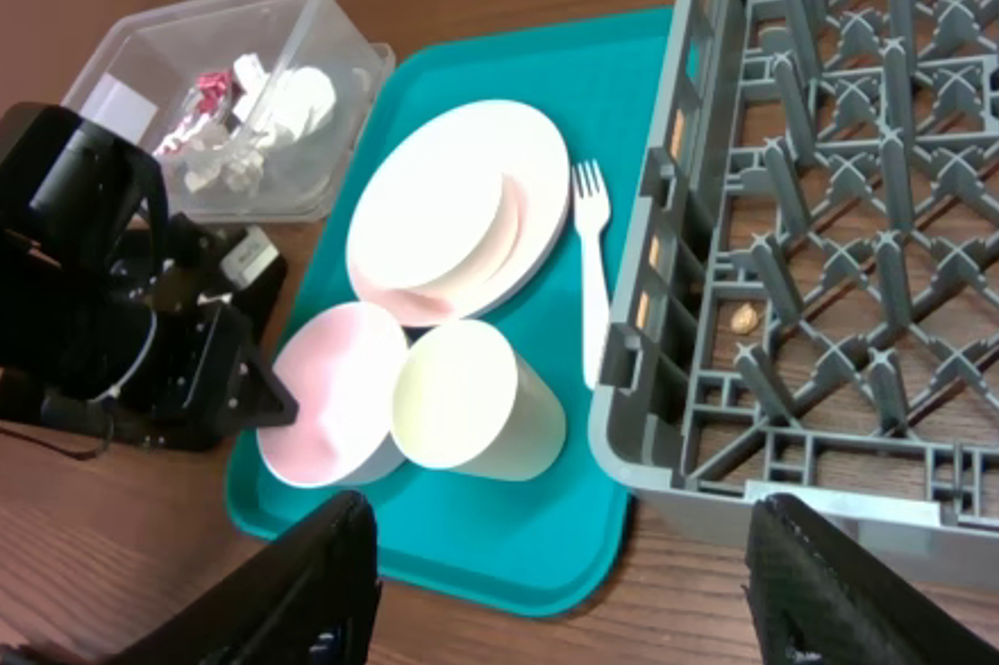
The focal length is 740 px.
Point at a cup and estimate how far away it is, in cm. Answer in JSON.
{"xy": [480, 423], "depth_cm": 35.7}
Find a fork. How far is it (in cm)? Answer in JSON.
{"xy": [591, 191], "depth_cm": 49.3}
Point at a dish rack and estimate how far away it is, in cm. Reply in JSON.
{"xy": [968, 162], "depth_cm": 37.1}
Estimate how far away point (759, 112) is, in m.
0.473
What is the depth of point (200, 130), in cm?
67.2
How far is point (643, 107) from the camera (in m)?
0.518
